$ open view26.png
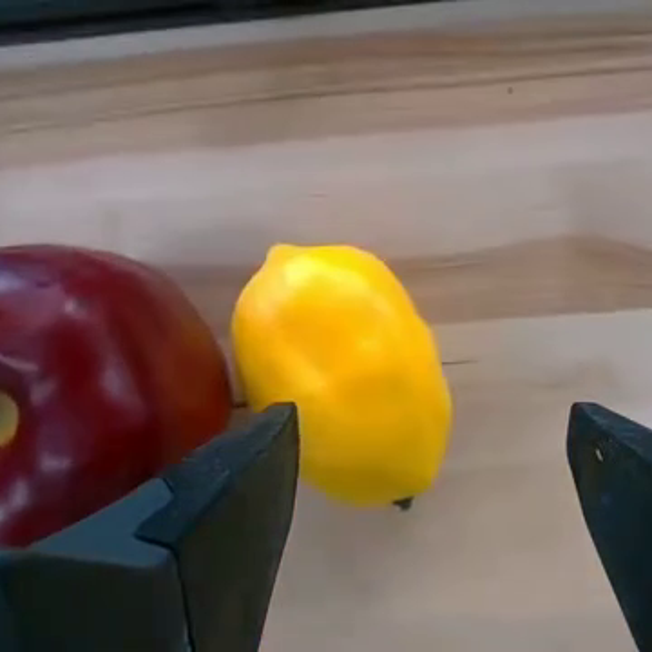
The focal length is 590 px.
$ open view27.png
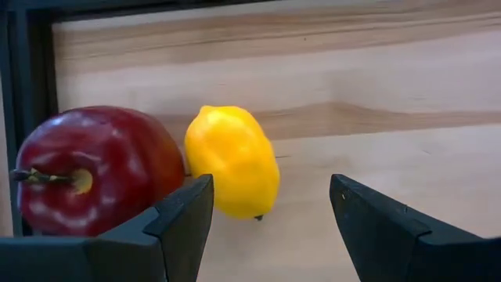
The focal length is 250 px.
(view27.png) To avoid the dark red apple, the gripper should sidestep right.
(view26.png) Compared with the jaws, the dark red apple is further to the left in the image.
